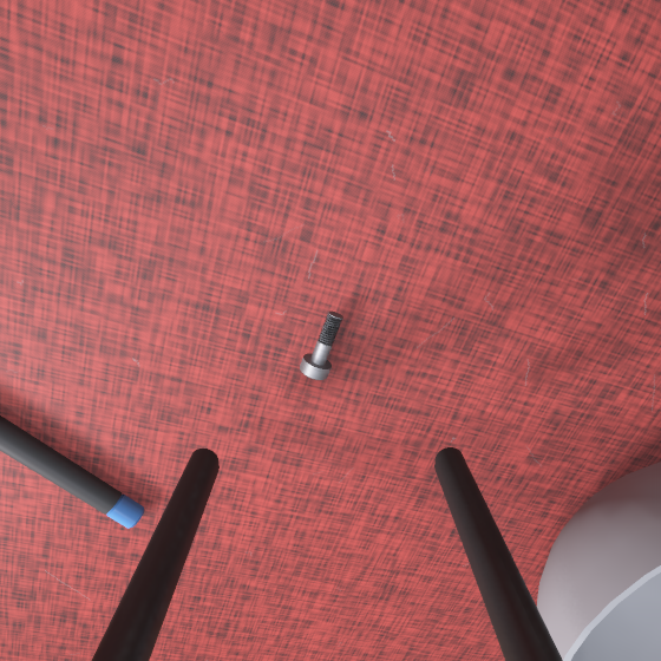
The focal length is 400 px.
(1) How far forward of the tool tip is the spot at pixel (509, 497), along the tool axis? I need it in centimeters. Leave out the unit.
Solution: 3.2
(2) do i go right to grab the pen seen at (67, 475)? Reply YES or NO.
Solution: NO.
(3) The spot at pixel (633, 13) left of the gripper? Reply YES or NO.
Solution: NO.
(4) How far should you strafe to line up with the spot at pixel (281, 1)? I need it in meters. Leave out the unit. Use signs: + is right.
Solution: -0.013
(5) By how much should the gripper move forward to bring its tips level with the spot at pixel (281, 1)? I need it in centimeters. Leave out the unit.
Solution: 2.4
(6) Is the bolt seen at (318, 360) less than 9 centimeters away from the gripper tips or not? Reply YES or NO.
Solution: YES.
